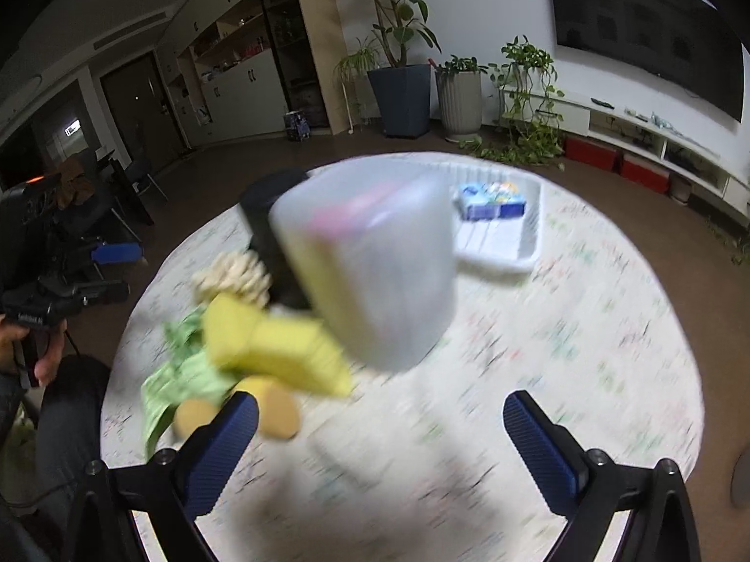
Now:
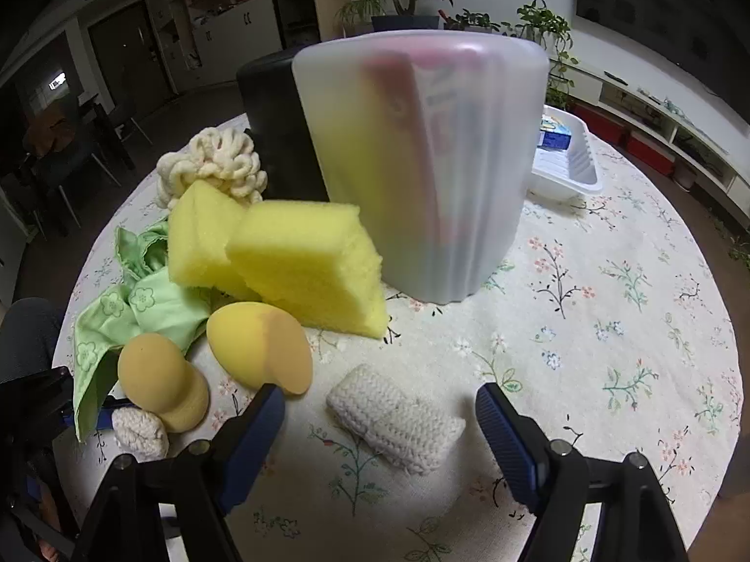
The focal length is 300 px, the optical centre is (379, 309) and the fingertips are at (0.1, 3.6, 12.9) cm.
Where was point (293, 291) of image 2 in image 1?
[288, 372]
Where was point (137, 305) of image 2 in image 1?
[185, 377]
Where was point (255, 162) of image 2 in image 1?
[259, 272]
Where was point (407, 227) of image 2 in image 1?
[355, 330]
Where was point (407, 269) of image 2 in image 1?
[365, 351]
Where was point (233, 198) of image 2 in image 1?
[245, 303]
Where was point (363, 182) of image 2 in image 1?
[325, 300]
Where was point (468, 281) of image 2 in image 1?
[407, 359]
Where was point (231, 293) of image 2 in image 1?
[249, 371]
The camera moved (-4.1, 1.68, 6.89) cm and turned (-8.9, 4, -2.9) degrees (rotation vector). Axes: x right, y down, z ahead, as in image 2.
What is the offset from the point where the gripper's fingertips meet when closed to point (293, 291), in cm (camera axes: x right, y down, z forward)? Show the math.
Same point in image 1: (288, 372)
Lens distortion: too large to triangulate
Estimated depth ≈ 12.1 cm
Right of the camera = (x - centre x) · depth / focal length = (293 - 379) · 12.1 / 300 = -3.5 cm
Down from the camera = (y - centre y) · depth / focal length = (291 - 309) · 12.1 / 300 = -0.7 cm
From the fingertips = (right, down, depth) - fingertips = (-3.5, -0.7, 12.1) - (0.1, 3.6, 12.9) = (-3.6, -4.3, -0.8) cm
If I closed now, would that point be between the fingertips? no
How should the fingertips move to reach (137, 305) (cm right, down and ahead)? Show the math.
Same point in image 1: (185, 377)
Lens distortion: too large to triangulate
Estimated depth ≈ 11.2 cm
Right of the camera ≈ -11.9 cm
Down from the camera ≈ -0.2 cm
From the fingertips = (right, down, depth) - fingertips = (-11.9, -0.2, 11.2) - (0.1, 3.6, 12.9) = (-12.0, -3.8, -1.7) cm
If I closed now, would that point be between the fingertips? no
